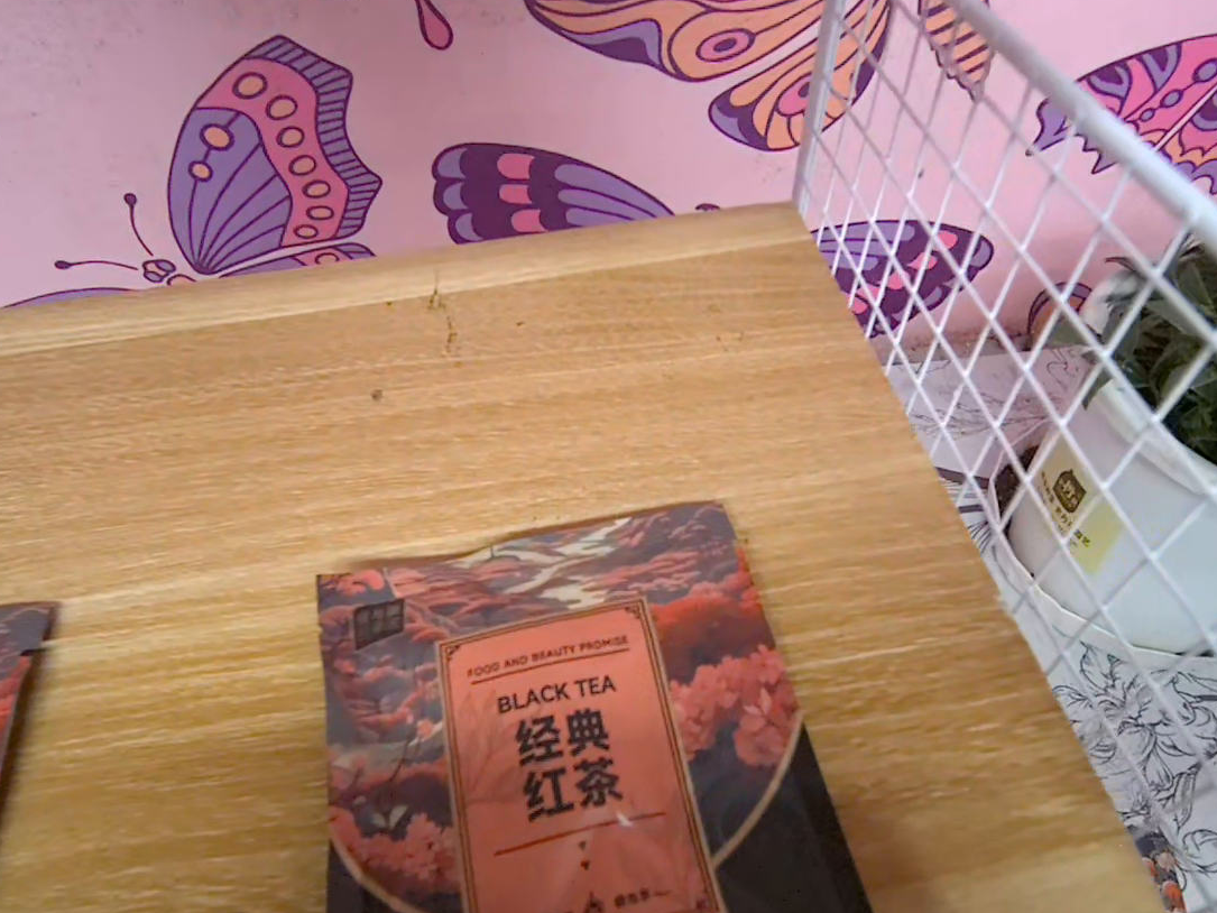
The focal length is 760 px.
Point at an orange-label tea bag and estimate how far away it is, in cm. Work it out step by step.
Position in the image: (581, 836)
Edges: (457, 816), (684, 759)
Size in pixels = √((684 − 457)² + (816 − 759)²) = 234 px
Real size ≈ 3.6 cm
Distance = focal length × real size / size in pixels = 760 × 3.6 / 234 = 11.7 cm
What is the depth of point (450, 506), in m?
0.158
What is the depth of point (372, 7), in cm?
37.2
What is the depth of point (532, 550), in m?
0.145
